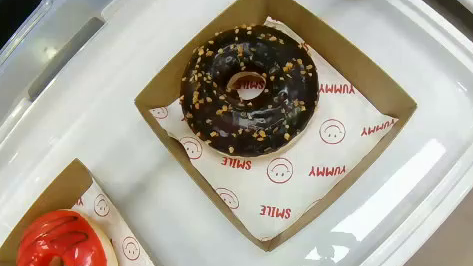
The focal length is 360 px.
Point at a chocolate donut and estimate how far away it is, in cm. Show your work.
Pixel: (253, 127)
Edges: (190, 61), (308, 120)
Size in the image = sqrt((308 - 190)^2 + (120 - 61)^2) = 132 px
Actual size ≈ 8.6 cm
Depth = focal length * actual size / size in the image = 360 * 8.6 / 132 = 23.5 cm
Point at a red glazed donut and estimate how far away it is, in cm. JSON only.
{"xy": [66, 262], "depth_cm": 23.5}
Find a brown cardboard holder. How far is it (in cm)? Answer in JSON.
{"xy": [264, 1], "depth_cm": 23.8}
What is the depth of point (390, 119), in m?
0.223
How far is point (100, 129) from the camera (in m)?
0.282
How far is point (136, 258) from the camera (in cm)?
25.6
